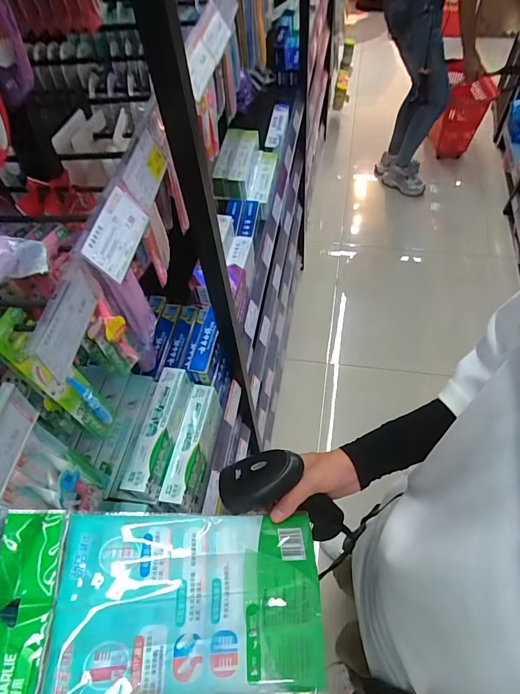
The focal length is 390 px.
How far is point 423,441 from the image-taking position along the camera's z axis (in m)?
0.435

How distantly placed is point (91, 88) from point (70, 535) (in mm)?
586

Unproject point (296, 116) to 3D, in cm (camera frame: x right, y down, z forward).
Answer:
(13.1, -71.4, 145.3)

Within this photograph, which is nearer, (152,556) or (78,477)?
(152,556)

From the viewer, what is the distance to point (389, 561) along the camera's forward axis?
13.95 inches

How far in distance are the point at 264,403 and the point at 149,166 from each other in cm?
92.7

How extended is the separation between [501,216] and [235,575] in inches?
104.65

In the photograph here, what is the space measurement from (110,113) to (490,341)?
0.585m

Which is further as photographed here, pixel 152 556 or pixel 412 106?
pixel 412 106

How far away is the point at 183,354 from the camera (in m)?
0.796

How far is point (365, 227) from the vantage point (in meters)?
2.497

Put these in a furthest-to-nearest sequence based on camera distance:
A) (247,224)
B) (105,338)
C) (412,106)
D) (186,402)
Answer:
(412,106) → (247,224) → (186,402) → (105,338)

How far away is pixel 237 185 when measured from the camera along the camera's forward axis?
1.139 metres

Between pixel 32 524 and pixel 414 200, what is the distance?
2732 mm

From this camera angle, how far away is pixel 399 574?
33.1cm

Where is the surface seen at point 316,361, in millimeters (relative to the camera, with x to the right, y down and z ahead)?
(270, 96, 1833)

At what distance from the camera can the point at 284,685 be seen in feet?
0.993

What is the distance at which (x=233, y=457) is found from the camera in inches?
37.65

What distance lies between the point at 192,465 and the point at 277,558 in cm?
31.5

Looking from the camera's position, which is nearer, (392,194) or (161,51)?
(161,51)

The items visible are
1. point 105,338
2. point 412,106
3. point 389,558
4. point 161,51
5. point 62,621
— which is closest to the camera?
point 62,621

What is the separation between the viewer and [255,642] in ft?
1.027

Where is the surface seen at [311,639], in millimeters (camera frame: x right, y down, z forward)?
(50, 283, 328)
